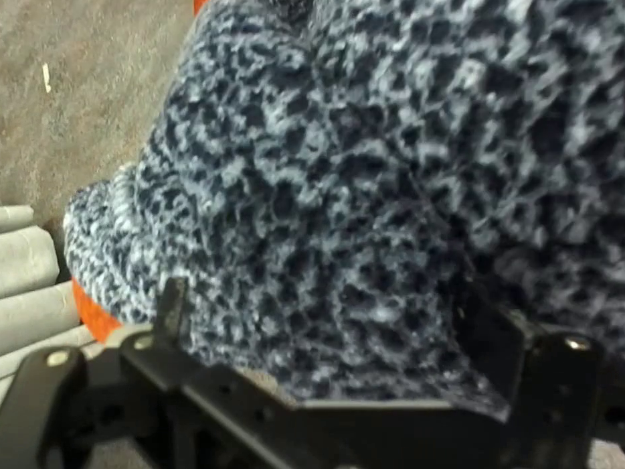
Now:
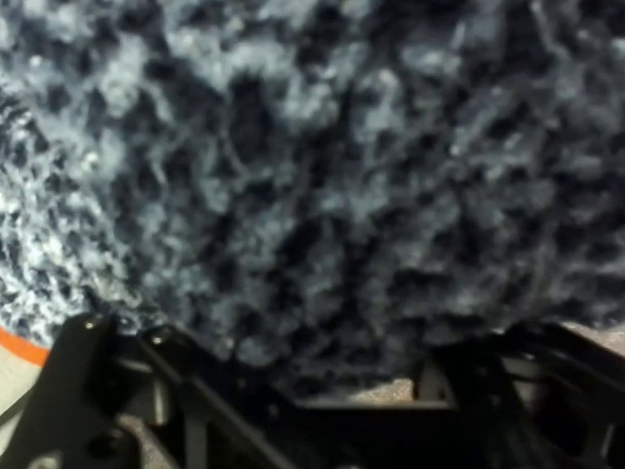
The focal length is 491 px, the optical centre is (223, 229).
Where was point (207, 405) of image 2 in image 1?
on the gripper
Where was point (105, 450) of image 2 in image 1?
on the gripper
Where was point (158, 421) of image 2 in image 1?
on the gripper
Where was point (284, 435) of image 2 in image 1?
on the gripper
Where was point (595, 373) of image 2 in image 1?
on the gripper
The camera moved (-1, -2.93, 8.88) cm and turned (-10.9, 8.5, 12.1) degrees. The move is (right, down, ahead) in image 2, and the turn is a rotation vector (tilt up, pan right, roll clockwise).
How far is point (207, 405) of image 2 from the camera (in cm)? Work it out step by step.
In image 1: it moves with the camera, so can't triangulate
Depth by eye ~ 8.7 cm
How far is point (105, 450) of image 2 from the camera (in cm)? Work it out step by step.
In image 1: it moves with the camera, so can't triangulate
Depth by eye ~ 8.4 cm
